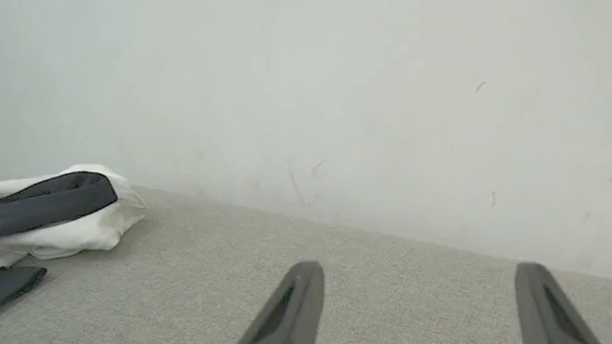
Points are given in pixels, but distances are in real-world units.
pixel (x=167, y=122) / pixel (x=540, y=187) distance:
506 millimetres
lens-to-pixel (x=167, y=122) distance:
752 millimetres
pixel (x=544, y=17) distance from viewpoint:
450 millimetres
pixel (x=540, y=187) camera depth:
517 millimetres
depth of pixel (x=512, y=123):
506 millimetres
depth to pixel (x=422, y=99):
549 millimetres
